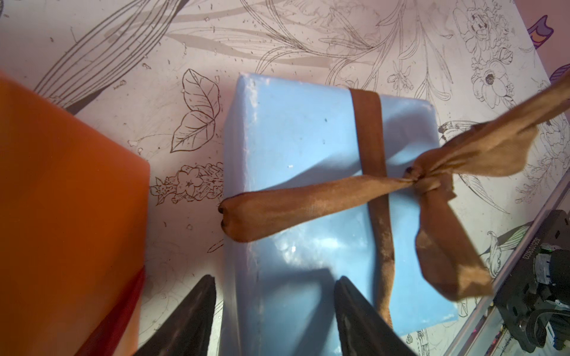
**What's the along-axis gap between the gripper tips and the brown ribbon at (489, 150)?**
Along the gripper's pointing direction, the brown ribbon at (489, 150) lies ahead of the fingertips by 18 mm.

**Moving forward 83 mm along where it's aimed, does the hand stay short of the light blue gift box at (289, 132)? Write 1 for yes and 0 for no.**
0

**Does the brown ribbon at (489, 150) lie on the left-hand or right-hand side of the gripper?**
The lateral correction needed for the brown ribbon at (489, 150) is to the right.

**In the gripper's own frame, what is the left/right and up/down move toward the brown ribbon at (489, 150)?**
The alignment correction needed for the brown ribbon at (489, 150) in gripper coordinates is 91 mm right and 58 mm up.

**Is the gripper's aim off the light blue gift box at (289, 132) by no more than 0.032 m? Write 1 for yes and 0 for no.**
0

